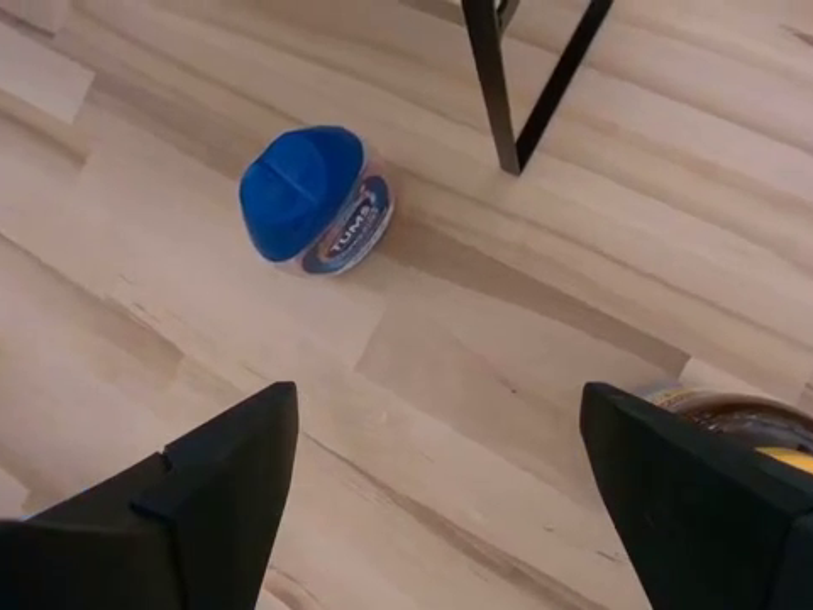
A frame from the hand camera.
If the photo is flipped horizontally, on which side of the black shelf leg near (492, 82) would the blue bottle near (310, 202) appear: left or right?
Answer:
Right.
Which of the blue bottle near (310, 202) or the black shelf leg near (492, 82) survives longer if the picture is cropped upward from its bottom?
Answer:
The black shelf leg.
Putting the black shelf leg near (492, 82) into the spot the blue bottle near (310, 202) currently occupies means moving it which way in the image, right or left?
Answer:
Left.
